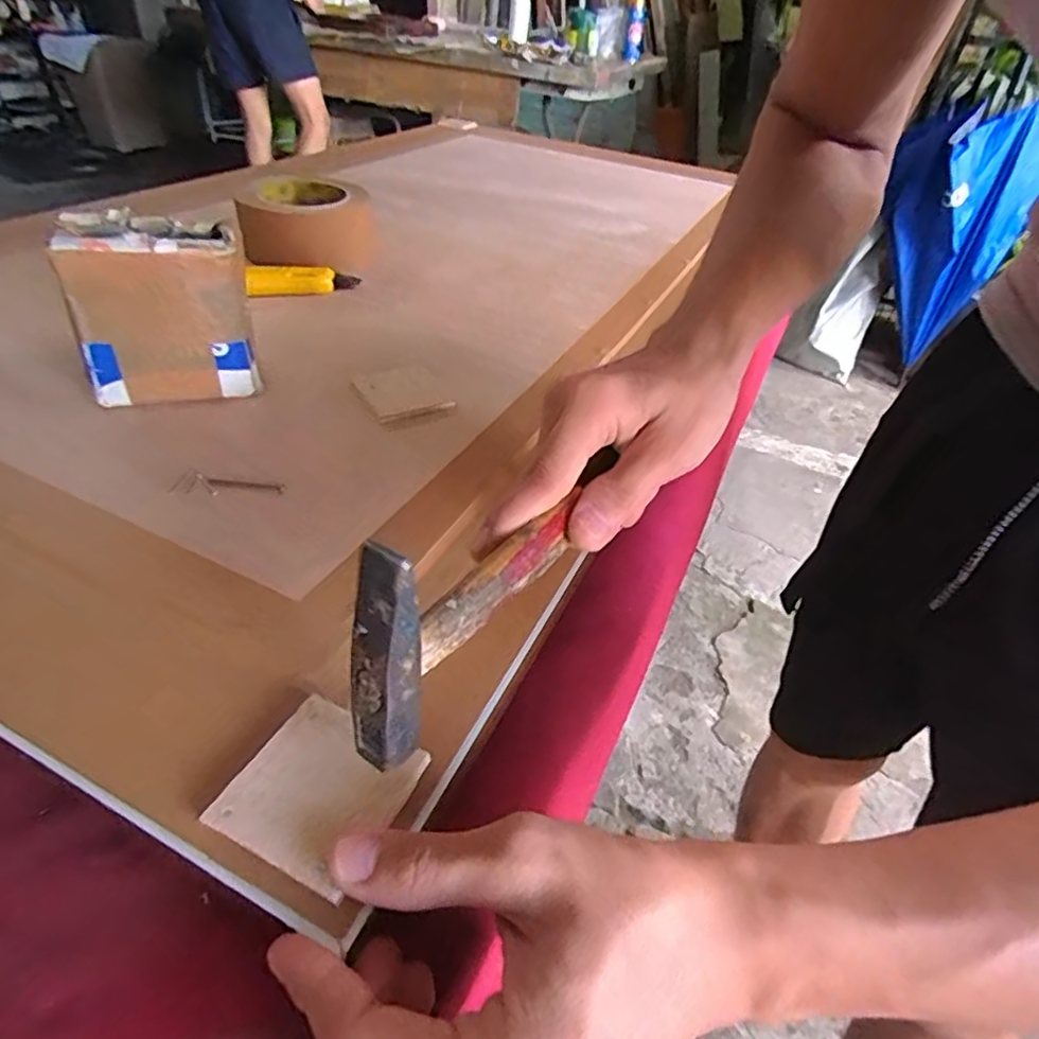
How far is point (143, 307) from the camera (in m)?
0.33
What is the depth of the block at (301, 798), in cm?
20.2
